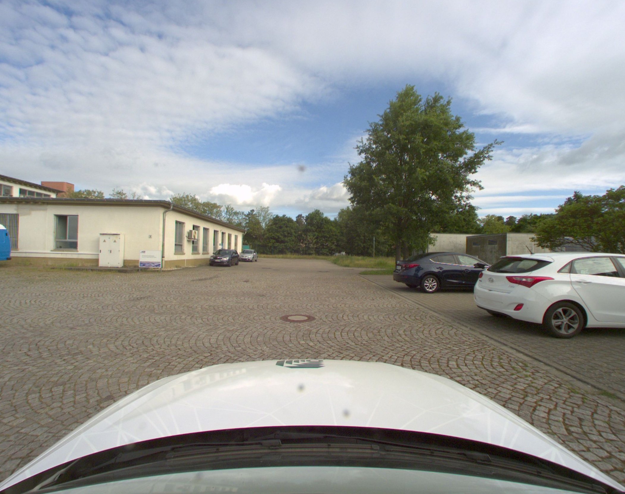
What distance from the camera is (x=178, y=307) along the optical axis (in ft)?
23.5

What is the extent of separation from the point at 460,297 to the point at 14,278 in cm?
1703

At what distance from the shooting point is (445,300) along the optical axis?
29.0 ft

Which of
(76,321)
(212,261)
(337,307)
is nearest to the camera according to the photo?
(76,321)

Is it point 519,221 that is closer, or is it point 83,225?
point 83,225

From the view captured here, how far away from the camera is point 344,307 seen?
7530 millimetres

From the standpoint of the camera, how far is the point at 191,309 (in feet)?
23.0

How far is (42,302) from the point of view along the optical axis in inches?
288

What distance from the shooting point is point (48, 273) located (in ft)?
43.2

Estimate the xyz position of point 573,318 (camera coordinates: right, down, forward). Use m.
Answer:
(4.43, 1.21, 5.22)

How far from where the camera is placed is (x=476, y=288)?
649cm

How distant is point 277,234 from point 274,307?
59.4m

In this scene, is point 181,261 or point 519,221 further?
point 519,221

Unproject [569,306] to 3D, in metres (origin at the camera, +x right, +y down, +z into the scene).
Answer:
(4.38, 1.00, 5.23)

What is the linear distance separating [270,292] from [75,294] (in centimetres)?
608

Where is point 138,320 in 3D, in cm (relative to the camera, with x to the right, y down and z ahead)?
(-365, 152, 581)

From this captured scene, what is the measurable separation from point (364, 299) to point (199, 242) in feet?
62.6

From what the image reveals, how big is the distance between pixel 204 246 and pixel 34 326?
20848 millimetres

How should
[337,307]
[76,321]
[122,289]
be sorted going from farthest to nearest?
[122,289]
[337,307]
[76,321]

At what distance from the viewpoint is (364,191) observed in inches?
674

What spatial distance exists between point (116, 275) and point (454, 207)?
60.5 ft

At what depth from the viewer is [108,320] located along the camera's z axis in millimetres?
5794

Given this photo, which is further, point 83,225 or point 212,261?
point 212,261
